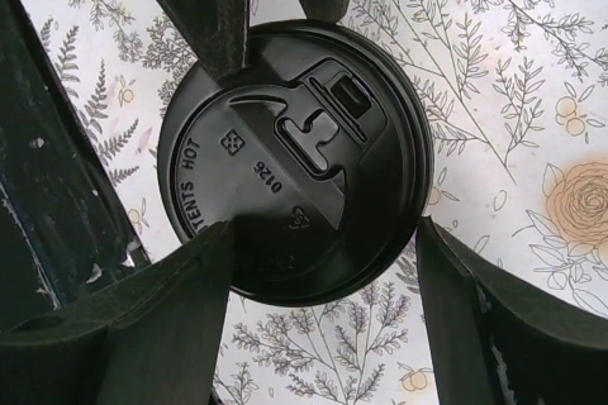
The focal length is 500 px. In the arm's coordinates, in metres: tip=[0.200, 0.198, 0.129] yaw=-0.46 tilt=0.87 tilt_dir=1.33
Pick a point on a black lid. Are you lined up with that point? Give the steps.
Black lid: at (305, 149)
Where the gripper would land, going straight down: (325, 232)
Error right in the image ≈ -0.006 m
Error up in the image ≈ 0.025 m
Image right, in the arm's axes = (cos(yaw), sin(yaw)) = (cos(-0.46), sin(-0.46)) = (0.896, -0.444)
Image up, in the arm's axes = (-sin(yaw), cos(yaw)) = (0.444, 0.896)
Move = error right × image right + error up × image up = -0.006 × (0.896, -0.444) + 0.025 × (0.444, 0.896) = (0.006, 0.025) m
Target = tip + move = (0.200, 0.198) + (0.006, 0.025) = (0.206, 0.223) m
Distance to move = √(0.006² + 0.025²) = 0.026 m
Lined up (within 0.02 m)? 0.026 ≥ 0.02, so no
